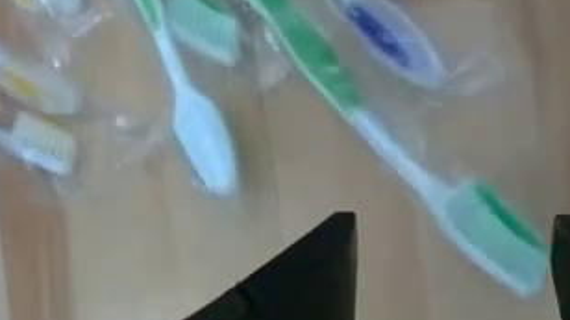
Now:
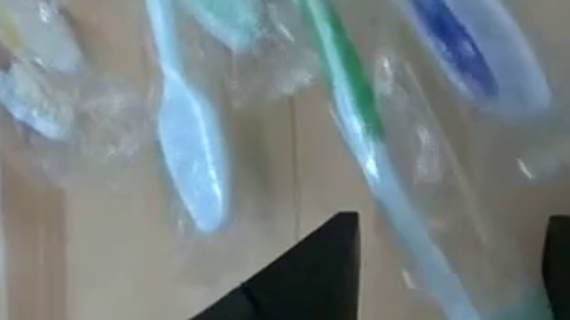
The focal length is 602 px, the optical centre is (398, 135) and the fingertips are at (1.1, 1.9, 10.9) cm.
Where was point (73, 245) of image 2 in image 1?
[76, 255]
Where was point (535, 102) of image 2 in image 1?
[435, 67]
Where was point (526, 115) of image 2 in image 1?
[430, 81]
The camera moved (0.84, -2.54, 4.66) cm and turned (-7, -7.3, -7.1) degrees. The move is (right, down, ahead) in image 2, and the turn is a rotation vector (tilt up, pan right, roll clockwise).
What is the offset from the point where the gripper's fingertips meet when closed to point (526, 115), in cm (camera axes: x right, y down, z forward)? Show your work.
Same point in image 1: (430, 81)
Lens distortion: small
Without the rotation = (430, 81) rotated by (7, 7.3, 7.1) degrees = (520, 14)
Shift in y = 14 − 115 = -101 px
Pixels from centre = 14 − 135 = -121 px
Depth = (focal length × move down − pixels from centre × move ahead) / shift = (602 × (-2.54) − (-121) × 4.66) / (-101) = (-1529.08 − (-563.86)) / (-101) = -965.22 / (-101) = 9.6 cm
Right of the camera = (x − centre x) × depth / focal length = (526 − 398) × 9.6 / 602 = 2.0 cm
Down from the camera = (y − centre y) × depth / focal length = (115 − 135) × 9.6 / 602 = -0.3 cm
Offset = (right, down, depth) − fingertips = (2.0, -0.3, 9.6) − (1.1, 1.9, 10.9) = (0.9, -2.2, -1.3) cm
Would closing now pinch that exact spot? no
